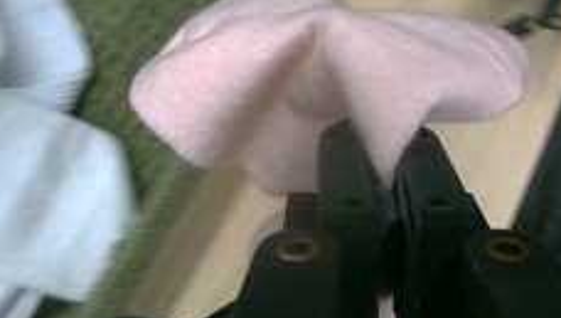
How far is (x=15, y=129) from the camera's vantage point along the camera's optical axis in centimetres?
26.2

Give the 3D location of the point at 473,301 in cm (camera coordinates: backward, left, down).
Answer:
(-6.8, -2.5, 1.8)

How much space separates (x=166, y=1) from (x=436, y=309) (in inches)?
10.95

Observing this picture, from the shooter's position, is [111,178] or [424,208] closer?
[424,208]

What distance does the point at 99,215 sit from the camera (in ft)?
0.92

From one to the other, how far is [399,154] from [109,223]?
216 millimetres

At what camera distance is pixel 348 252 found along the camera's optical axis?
8.1 cm

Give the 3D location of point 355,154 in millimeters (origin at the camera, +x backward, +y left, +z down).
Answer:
(-96, -14, -1)

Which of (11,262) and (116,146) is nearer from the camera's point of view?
(11,262)

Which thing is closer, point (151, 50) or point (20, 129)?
point (20, 129)

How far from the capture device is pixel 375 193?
8.6 cm

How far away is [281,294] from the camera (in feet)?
0.21

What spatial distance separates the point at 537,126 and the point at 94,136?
0.29 m

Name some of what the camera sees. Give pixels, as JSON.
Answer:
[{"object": "pink sock", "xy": [330, 77]}]

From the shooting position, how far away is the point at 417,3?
357 mm

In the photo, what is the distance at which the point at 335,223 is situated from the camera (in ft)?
0.26

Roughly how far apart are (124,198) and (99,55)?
0.08 meters

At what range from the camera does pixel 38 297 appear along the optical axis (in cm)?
26.5
